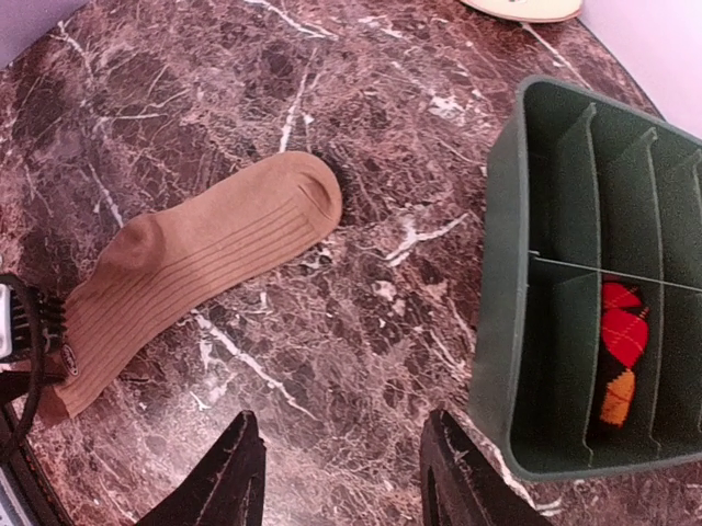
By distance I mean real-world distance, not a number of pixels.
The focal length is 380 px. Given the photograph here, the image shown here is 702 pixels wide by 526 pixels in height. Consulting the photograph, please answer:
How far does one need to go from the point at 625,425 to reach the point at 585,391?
0.192 ft

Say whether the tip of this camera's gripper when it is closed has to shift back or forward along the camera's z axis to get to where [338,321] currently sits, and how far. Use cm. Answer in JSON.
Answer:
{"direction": "forward", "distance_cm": 15.5}

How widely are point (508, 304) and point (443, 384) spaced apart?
8.7 centimetres

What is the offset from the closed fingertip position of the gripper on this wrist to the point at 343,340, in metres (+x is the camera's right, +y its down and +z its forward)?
(0.002, 0.000, 0.153)

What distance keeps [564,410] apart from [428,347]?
102 mm

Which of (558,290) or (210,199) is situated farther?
(210,199)

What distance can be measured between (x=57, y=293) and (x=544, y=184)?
405 millimetres

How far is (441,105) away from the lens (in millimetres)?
283

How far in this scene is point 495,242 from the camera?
22.2cm

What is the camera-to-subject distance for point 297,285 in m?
0.254

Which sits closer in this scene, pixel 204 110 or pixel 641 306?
pixel 641 306

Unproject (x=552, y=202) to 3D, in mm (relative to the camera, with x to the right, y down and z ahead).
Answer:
(160, -46, 252)

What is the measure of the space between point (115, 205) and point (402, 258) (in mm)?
229

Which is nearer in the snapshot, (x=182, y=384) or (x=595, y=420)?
(x=595, y=420)

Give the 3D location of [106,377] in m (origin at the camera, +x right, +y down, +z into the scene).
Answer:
(-0.176, 0.087, 0.237)

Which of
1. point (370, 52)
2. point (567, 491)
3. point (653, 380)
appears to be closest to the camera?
point (653, 380)

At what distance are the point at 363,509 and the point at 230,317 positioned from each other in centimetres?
16.4

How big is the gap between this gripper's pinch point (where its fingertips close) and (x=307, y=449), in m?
0.158

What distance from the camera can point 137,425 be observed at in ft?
0.760

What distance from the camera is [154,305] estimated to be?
0.248 meters

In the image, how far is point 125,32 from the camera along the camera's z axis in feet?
1.002

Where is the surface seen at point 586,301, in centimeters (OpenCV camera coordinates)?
(14.9, 2.4, 19.5)

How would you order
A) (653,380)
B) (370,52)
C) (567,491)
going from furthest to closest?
(370,52), (567,491), (653,380)

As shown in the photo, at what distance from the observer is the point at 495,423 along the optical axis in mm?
172

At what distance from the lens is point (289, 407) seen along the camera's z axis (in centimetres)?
23.7

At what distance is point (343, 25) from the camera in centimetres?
30.1

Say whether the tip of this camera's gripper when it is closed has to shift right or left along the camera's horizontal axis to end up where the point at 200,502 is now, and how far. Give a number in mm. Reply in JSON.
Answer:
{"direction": "left", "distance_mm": 26}
